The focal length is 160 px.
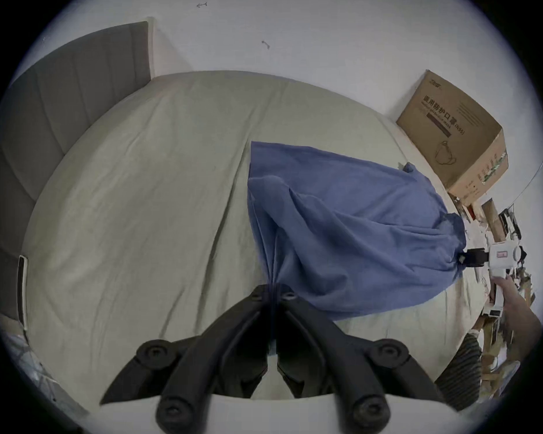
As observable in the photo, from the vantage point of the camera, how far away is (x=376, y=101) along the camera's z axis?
70.5cm

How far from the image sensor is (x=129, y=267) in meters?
0.136

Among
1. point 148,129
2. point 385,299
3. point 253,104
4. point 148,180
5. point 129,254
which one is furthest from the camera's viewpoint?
point 253,104

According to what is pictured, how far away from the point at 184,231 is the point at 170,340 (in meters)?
0.122

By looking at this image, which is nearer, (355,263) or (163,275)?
(163,275)

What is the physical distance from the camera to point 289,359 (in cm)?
7.0

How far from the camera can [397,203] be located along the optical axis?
260mm

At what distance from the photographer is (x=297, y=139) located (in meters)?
0.309

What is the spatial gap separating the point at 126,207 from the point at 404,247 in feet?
1.397

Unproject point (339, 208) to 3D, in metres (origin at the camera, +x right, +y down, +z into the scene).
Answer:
(0.098, -0.012, 0.226)

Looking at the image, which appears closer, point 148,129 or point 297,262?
point 297,262

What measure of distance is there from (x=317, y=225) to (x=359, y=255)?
0.232ft

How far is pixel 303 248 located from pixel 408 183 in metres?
0.355

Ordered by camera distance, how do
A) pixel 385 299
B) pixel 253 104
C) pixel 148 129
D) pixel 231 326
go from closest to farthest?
pixel 231 326
pixel 385 299
pixel 148 129
pixel 253 104

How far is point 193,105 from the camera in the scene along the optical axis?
1.080 feet

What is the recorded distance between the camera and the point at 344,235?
18.7 cm

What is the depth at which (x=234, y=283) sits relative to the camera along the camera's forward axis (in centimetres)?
15.7

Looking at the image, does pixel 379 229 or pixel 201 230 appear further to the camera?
pixel 379 229

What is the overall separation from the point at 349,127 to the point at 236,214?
449mm

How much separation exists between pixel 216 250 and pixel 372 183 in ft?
0.977

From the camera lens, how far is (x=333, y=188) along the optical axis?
9.79 inches

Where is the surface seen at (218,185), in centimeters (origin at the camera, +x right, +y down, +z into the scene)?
(-7.1, -4.3, 21.5)

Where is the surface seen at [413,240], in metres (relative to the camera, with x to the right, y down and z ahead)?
(0.249, 0.040, 0.216)
